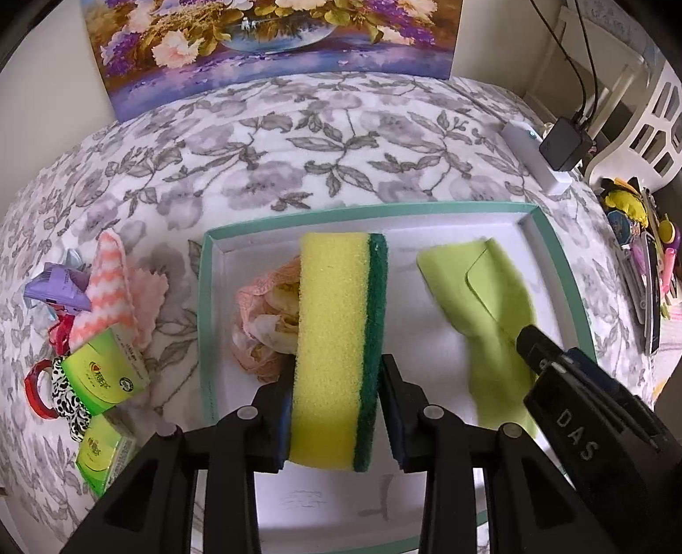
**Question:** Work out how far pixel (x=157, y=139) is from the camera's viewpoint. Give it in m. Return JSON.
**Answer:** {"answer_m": 0.273}

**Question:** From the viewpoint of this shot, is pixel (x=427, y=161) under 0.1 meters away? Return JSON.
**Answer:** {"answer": false}

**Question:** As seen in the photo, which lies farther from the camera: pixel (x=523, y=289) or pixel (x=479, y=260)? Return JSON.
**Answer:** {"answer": "pixel (x=479, y=260)"}

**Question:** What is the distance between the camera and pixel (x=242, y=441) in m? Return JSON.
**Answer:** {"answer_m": 0.061}

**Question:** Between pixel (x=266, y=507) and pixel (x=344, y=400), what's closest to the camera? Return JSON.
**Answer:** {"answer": "pixel (x=344, y=400)"}

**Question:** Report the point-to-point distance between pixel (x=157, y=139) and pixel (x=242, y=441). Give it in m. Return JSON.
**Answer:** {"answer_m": 0.390}

